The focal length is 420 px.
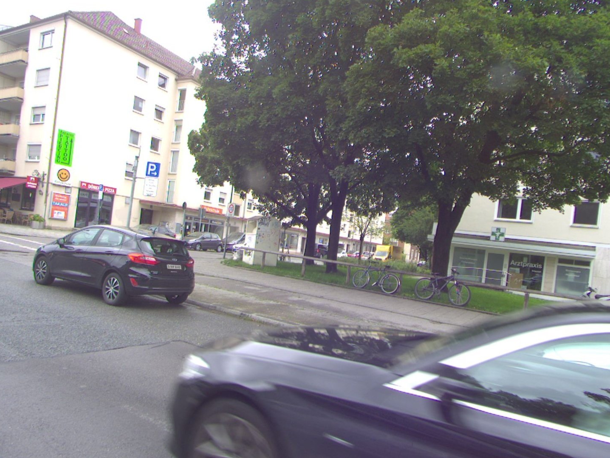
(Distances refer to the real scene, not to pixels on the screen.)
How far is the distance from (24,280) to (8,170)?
96.0 feet

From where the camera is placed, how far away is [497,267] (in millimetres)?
25569

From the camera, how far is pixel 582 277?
23.2 m

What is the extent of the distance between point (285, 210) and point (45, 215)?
1896cm

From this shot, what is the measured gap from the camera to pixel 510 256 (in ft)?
82.9

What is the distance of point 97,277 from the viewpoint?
8289mm

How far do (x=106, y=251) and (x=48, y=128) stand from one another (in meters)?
28.5

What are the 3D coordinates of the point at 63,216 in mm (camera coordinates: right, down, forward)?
(-17674, -867, 31455)

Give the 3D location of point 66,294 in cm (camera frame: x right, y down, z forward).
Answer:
(-472, 127, 843)

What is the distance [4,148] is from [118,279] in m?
37.0

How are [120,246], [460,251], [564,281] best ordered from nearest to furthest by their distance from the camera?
1. [120,246]
2. [564,281]
3. [460,251]

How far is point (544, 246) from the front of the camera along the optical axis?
23631 millimetres

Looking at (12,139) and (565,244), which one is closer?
(565,244)

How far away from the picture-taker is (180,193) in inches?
1514

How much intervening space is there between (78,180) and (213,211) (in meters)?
12.4

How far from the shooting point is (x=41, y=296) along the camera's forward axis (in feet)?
26.0

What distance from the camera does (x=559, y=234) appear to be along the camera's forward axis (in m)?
24.0

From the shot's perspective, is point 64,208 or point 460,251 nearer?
point 460,251

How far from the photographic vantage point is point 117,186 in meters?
35.2

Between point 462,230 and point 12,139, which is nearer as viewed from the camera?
point 462,230

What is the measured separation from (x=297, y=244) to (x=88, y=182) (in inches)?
1151

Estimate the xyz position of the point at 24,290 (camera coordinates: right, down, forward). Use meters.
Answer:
(-5.51, 1.17, 8.40)

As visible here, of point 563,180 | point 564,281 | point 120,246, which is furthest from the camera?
point 564,281
